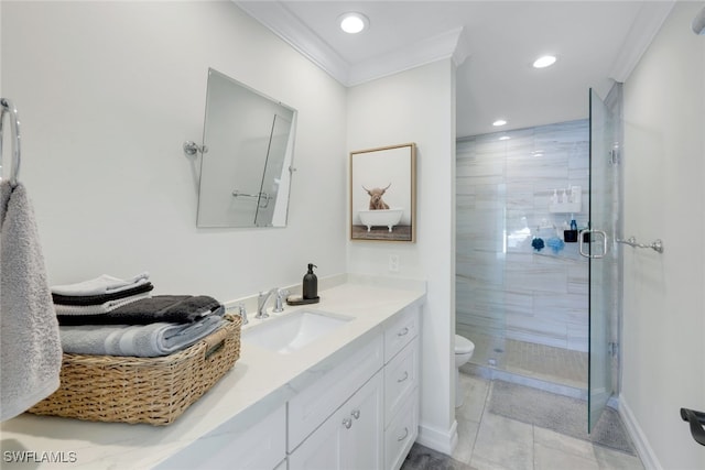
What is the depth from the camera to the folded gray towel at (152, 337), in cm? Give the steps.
Opposite edges: (60, 337), (222, 325)
Actual size parallel to the image plane ≈ 34.4 cm
Size in the image = sqrt((222 - 60)^2 + (337 - 325)^2) = 162 px
Focal length ≈ 290 px
Distance = focal length * actual size / size in the image = 290 * 34.4 / 162 = 61.6 cm
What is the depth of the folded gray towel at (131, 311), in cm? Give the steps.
Opposite edges: (58, 315), (216, 311)
Actual size parallel to the image plane ≈ 36.7 cm
Size in the image = sqrt((216 - 58)^2 + (315 - 311)^2) = 158 px
Distance = focal length * actual size / size in the image = 290 * 36.7 / 158 = 67.4 cm
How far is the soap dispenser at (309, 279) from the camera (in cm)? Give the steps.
Opposite edges: (308, 263), (310, 300)
Actual size parallel to the image plane ≈ 19.9 cm
Size in the image = sqrt((310 - 308)^2 + (300 - 263)^2) = 37 px
Distance = focal length * actual size / size in the image = 290 * 19.9 / 37 = 156.0 cm
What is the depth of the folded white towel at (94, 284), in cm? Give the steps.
Opposite edges: (51, 290), (149, 279)
Actual size parallel to the image plane ≈ 25.1 cm
Size in the image = sqrt((149 - 51)^2 + (290 - 279)^2) = 99 px
Distance = focal length * actual size / size in the image = 290 * 25.1 / 99 = 73.5 cm
